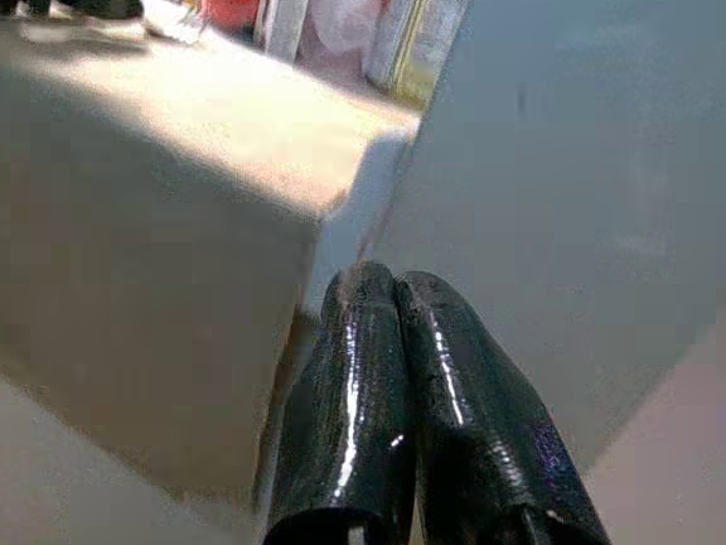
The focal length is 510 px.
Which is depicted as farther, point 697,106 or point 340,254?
point 340,254

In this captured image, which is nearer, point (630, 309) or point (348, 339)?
point (348, 339)

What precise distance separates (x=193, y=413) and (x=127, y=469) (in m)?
0.09

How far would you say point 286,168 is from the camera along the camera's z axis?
191mm

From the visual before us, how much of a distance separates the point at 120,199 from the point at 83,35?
143 millimetres

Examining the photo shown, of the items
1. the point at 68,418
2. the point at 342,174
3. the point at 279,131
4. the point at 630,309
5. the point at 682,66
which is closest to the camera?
the point at 682,66

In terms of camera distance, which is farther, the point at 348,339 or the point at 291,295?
the point at 291,295

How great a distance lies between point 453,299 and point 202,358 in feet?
0.51

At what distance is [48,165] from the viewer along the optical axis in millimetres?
206

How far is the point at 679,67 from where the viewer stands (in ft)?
0.39

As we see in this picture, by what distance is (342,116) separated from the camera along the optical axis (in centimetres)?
31.0

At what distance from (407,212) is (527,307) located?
46mm

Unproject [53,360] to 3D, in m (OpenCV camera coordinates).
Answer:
(-0.157, 0.044, 0.255)

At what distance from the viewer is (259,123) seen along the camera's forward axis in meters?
0.24

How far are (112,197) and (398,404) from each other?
176mm

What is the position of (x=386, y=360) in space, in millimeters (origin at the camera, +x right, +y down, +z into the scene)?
(3, 11, 67)

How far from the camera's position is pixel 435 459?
6.2 cm

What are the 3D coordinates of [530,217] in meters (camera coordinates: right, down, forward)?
(0.047, -0.015, 0.143)

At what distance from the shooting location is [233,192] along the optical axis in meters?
0.18

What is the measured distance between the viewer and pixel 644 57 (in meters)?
0.12

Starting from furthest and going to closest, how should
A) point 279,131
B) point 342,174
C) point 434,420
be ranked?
1. point 279,131
2. point 342,174
3. point 434,420

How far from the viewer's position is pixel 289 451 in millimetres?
62

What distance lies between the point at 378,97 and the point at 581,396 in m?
0.35
